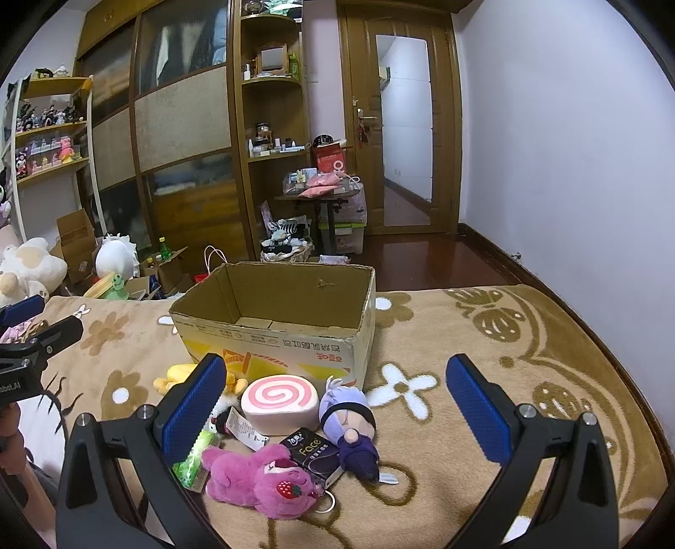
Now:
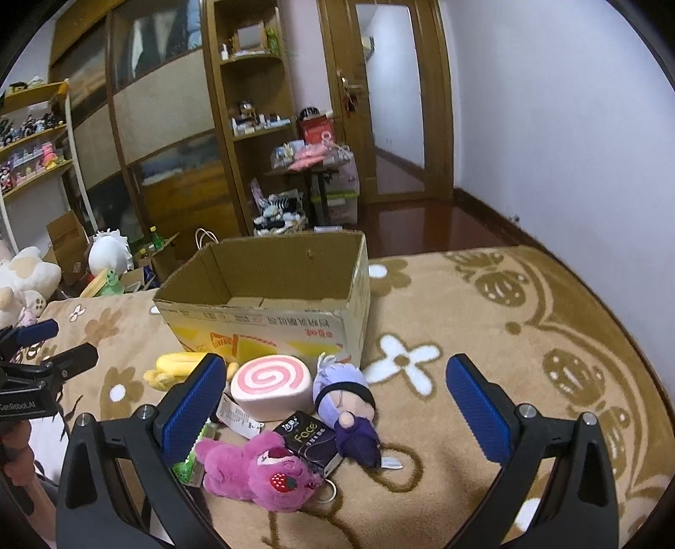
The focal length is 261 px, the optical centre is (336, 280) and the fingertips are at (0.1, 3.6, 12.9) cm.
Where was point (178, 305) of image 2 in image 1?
[194, 320]
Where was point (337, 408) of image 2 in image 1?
[342, 426]
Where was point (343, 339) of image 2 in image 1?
[351, 364]
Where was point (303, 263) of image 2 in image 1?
[314, 291]
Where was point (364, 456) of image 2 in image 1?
[366, 469]
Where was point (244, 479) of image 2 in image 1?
[250, 485]
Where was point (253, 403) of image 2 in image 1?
[262, 417]
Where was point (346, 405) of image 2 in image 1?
[351, 423]
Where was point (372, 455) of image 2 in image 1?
[373, 468]
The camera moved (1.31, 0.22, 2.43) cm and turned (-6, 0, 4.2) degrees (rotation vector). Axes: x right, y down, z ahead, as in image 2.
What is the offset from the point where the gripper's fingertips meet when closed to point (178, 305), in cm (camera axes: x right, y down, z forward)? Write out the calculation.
In image 1: (194, 320)
Lens distortion: too large to triangulate
Depth by eye ≈ 24.8 cm
Right of the camera ≈ -17.4 cm
Down from the camera ≈ 2.8 cm
From the fingertips = (right, down, depth) - fingertips = (-17.4, 2.8, 24.8) - (0.1, 3.6, 12.9) = (-17.5, -0.8, 11.9) cm
Between the fingers? no
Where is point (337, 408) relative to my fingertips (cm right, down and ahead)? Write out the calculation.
In image 1: (342, 426)
Lens distortion: too large to triangulate
Depth by eye ≈ 19.2 cm
Right of the camera ≈ 0.1 cm
Down from the camera ≈ 10.3 cm
From the fingertips = (right, down, depth) - fingertips = (0.1, 10.3, 19.2) - (0.1, 3.6, 12.9) = (0.0, 6.7, 6.3) cm
Between the fingers? no
